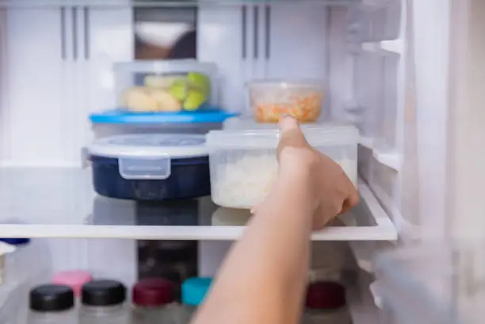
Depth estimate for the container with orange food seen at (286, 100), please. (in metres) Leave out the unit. 1.36
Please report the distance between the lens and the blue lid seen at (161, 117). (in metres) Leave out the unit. 1.40
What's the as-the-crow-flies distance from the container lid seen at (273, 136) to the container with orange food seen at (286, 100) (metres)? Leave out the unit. 0.15
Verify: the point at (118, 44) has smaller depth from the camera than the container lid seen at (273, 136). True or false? false
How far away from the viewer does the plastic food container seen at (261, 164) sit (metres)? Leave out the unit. 1.21
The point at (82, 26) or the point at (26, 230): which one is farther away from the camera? point at (82, 26)
